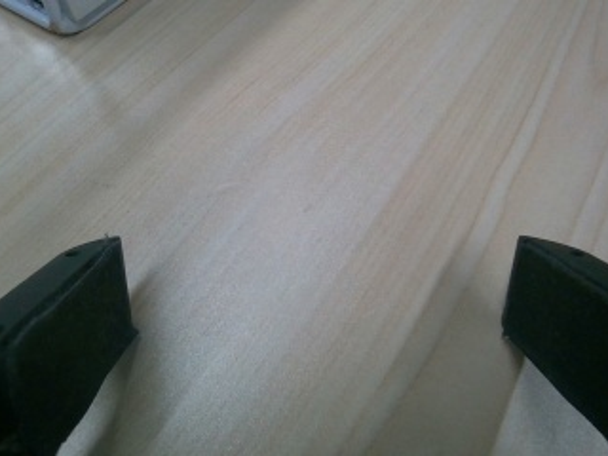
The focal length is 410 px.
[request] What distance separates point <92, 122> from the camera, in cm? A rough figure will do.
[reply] 13 centimetres
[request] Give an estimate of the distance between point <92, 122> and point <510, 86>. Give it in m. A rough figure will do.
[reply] 0.15 metres
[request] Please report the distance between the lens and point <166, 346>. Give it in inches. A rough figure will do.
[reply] 4 inches
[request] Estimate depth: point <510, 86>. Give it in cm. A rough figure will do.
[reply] 16 centimetres
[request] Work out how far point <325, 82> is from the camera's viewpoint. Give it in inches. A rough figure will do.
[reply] 6 inches
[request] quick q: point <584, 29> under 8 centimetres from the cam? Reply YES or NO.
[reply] NO
